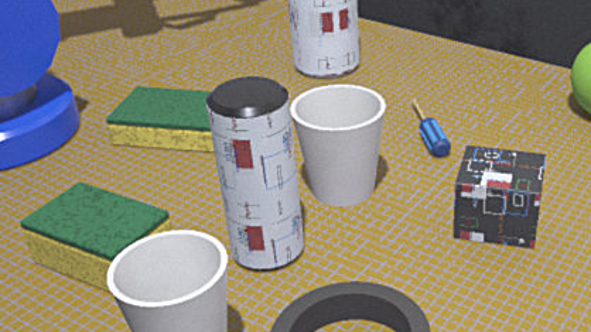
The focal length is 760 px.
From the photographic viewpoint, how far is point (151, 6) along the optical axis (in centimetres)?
102.0

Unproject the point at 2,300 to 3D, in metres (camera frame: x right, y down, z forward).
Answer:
(-0.198, 0.092, 0.567)

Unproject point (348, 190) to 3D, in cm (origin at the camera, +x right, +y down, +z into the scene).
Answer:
(4.2, 1.9, 60.9)

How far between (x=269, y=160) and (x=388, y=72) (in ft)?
1.121

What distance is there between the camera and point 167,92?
2.465 ft

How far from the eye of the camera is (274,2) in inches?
39.74

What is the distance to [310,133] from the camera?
1.906 ft

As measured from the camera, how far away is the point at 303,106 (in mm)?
620

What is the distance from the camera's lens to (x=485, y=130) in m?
0.701

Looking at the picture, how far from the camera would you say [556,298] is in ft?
1.664

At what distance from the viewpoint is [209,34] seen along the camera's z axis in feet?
3.059

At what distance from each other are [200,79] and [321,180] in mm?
274

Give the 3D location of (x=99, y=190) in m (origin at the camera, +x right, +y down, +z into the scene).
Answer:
(-0.143, 0.018, 0.602)

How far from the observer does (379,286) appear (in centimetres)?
50.2
